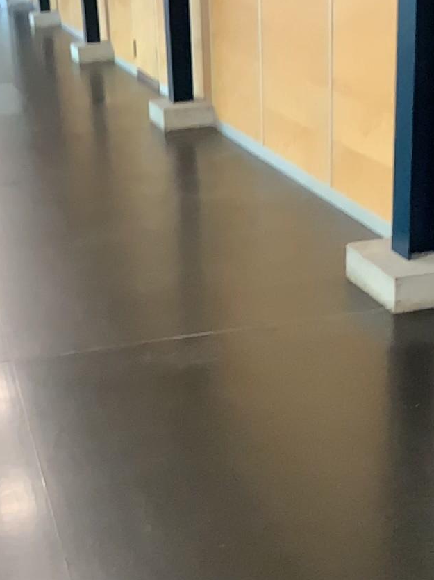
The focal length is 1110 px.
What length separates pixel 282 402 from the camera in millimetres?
3574

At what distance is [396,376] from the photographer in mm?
3739

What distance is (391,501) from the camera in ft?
9.69

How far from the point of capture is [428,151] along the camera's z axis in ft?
14.2

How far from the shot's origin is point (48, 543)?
280 cm

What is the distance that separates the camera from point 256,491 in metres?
3.02

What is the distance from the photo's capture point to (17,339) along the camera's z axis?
13.7ft

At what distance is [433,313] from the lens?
14.1ft
